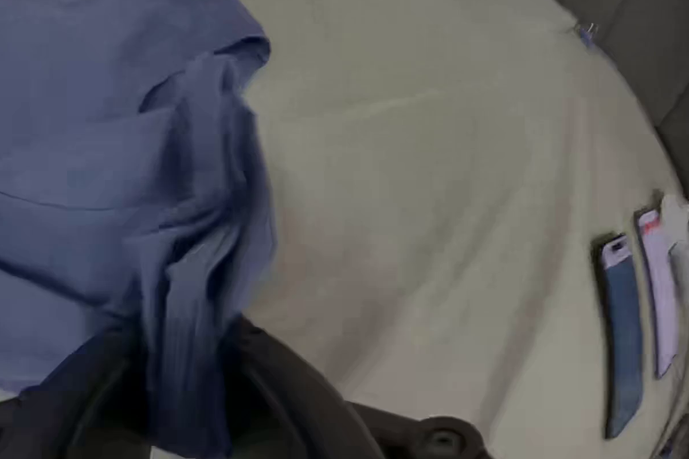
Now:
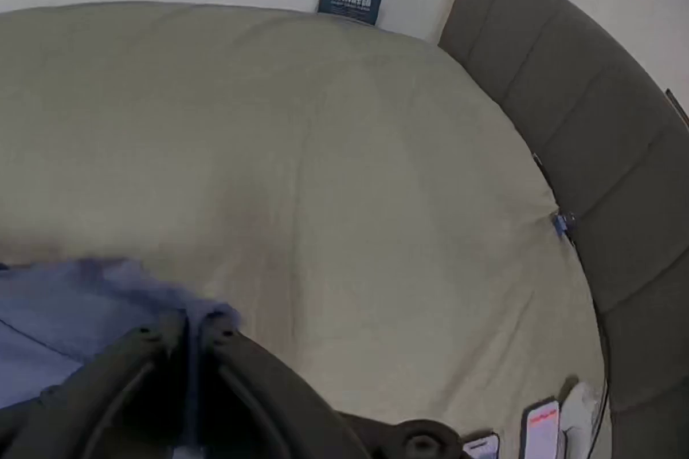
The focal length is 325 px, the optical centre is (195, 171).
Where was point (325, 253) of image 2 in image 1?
[353, 12]
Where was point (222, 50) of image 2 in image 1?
out of view
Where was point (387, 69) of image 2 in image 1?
out of view
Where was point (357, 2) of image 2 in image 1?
out of view
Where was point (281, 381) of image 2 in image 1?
on the gripper
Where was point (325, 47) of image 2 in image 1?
out of view
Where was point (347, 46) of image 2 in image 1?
out of view
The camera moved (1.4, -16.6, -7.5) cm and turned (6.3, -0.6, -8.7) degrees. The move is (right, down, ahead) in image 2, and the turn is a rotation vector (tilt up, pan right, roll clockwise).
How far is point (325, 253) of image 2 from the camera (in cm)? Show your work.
Match in image 1: (353, 12)
Lens distortion: too large to triangulate
Depth ≈ 30.9 cm
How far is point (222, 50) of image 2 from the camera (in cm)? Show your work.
Match in image 1: out of view, so can't triangulate
Depth ≈ 56.7 cm
